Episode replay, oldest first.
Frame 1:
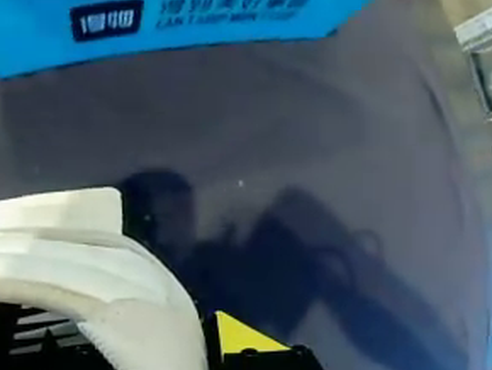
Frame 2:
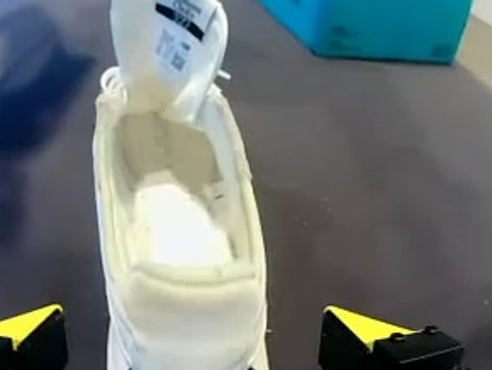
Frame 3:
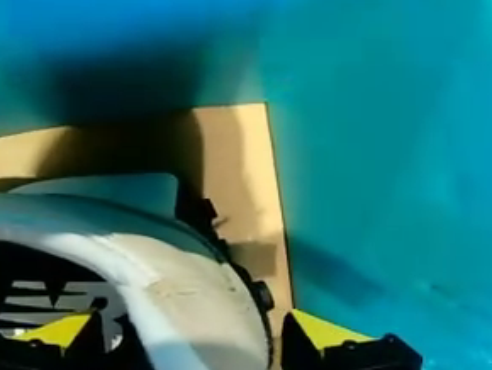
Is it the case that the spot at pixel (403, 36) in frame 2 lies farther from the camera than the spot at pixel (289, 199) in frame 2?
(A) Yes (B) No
(A)
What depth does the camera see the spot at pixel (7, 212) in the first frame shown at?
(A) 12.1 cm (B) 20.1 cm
(A)
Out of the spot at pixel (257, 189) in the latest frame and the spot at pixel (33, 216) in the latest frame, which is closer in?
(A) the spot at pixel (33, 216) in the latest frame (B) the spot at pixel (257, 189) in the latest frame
(A)
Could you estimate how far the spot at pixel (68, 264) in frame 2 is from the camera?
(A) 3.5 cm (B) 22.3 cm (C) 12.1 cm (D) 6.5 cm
(B)
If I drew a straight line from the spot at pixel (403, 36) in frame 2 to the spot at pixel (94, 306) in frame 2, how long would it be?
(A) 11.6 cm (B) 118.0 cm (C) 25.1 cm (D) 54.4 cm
(D)
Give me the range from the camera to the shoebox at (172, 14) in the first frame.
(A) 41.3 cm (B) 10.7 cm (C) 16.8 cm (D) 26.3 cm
(D)
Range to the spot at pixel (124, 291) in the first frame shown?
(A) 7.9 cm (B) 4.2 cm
(A)
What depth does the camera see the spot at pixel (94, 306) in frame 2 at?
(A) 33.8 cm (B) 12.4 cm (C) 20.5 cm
(C)
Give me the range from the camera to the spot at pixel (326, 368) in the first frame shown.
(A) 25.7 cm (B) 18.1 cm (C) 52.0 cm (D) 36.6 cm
(D)
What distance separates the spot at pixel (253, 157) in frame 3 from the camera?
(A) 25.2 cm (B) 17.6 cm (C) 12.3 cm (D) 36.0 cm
(B)
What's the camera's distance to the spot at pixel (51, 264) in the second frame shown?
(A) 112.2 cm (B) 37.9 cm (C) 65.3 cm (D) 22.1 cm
(D)
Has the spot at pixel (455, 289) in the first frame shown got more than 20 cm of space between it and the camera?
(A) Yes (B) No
(A)
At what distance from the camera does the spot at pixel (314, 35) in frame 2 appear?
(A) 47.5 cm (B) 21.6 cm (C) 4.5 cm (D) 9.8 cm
(A)
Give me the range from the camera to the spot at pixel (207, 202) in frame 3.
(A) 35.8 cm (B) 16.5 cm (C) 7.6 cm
(B)
